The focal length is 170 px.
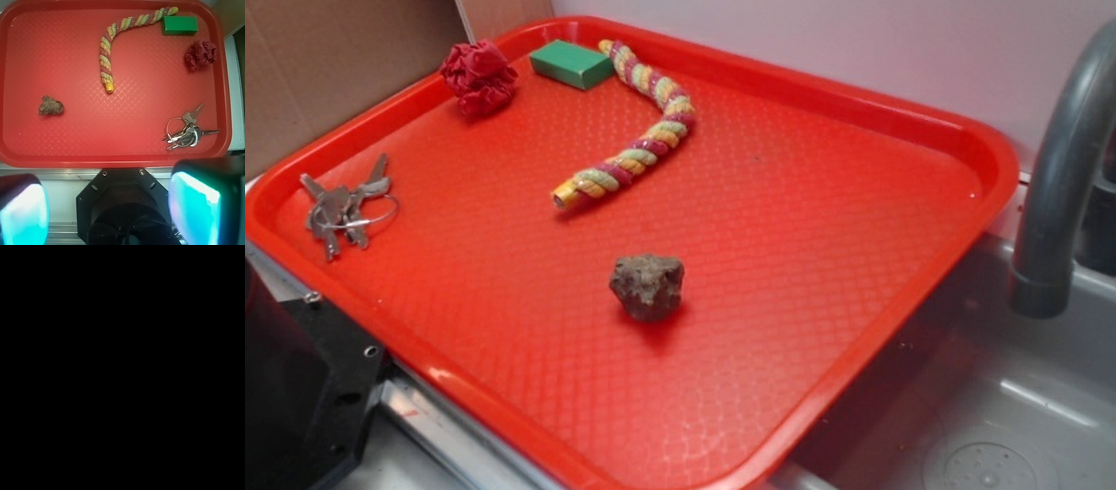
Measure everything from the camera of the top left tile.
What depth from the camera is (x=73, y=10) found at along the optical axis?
0.964 feet

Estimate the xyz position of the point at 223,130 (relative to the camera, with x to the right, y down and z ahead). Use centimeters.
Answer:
(17.5, 1.4, 29.5)

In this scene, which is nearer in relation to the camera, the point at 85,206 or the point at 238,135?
the point at 85,206

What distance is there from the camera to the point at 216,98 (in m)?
0.307

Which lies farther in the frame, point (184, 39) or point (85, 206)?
point (184, 39)

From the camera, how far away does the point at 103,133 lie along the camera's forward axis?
0.937 ft

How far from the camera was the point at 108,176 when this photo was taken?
0.262 meters

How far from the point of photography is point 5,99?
272 mm

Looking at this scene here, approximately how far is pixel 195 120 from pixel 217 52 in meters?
0.130

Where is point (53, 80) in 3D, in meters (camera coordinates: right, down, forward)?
(-0.119, -0.073, 0.283)

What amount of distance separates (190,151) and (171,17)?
242 millimetres

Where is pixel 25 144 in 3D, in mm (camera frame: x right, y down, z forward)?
(-164, 37, 271)

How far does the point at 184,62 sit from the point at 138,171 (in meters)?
0.209

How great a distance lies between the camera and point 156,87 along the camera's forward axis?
0.300 meters

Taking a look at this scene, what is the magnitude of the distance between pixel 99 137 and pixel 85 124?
0.032 meters

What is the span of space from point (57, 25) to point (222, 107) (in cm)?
32.6

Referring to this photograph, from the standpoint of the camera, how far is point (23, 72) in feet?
0.912

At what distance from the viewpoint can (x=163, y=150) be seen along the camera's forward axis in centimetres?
29.3

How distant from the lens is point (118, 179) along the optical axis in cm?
26.2

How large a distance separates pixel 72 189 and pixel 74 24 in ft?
0.957
